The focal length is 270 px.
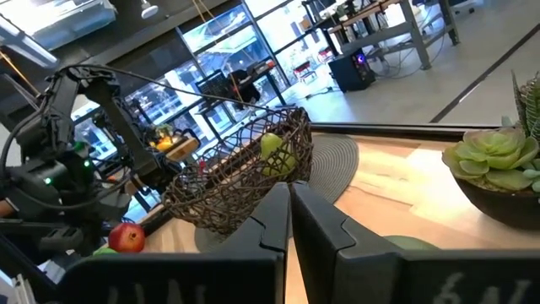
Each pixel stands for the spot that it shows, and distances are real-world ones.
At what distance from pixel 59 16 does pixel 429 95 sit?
4368 millimetres

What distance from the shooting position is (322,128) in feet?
2.229

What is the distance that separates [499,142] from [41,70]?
15.231 ft

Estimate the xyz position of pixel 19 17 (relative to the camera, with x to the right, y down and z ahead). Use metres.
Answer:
(-2.978, -1.611, 3.248)

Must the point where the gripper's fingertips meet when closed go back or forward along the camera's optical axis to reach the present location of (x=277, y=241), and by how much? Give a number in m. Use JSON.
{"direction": "back", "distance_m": 0.047}

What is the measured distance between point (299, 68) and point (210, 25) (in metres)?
1.564

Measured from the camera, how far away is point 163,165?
2.265 feet

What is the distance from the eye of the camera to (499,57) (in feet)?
8.367

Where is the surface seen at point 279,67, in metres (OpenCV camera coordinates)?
(0.163, -1.388, 4.503)

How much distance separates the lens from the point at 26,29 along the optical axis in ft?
10.765

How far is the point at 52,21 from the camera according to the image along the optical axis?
10.985 feet

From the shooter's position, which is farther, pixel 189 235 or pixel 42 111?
pixel 189 235

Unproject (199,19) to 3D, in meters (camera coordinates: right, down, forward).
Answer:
(-1.054, -1.993, 4.101)

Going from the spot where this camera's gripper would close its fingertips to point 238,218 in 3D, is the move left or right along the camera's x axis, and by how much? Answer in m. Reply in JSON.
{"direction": "left", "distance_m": 0.062}

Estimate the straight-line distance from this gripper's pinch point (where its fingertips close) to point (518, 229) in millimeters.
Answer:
248

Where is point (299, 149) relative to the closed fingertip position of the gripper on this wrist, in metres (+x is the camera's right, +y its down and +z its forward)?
(0.040, -0.023, 0.349)

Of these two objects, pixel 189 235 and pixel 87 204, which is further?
pixel 189 235

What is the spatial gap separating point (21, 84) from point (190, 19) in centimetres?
230.3

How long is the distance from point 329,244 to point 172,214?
1.494 feet

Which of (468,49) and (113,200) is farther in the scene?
(468,49)

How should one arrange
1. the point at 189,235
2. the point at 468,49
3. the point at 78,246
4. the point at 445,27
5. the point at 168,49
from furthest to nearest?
the point at 168,49 > the point at 445,27 > the point at 468,49 > the point at 189,235 > the point at 78,246

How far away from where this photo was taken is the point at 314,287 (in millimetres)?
75

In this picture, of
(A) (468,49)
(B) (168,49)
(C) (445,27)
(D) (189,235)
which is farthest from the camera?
(B) (168,49)

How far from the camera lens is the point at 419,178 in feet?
1.178

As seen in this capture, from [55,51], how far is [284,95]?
10.905ft

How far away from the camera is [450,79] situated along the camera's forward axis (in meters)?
2.697

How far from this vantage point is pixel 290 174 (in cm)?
45.2
